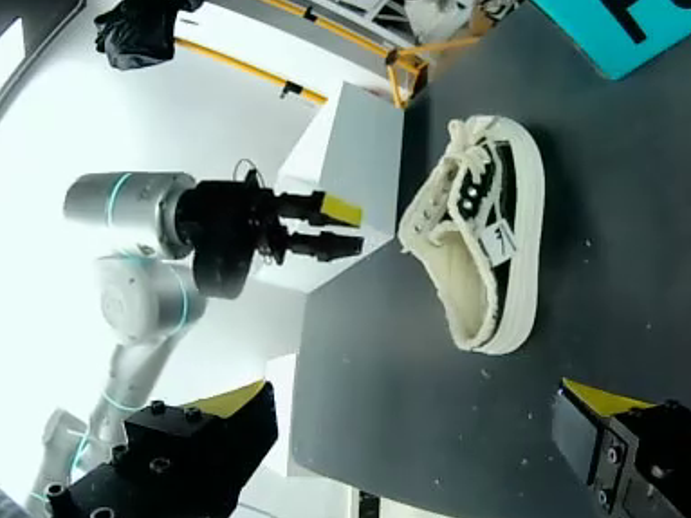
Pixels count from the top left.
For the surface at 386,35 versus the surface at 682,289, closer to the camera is the surface at 682,289.
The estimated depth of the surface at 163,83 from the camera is 1.754 metres.
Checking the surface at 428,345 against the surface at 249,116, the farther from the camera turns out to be the surface at 249,116.
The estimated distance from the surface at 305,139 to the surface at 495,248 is 0.603 metres.
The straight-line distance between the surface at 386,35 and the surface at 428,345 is 2.383 metres.
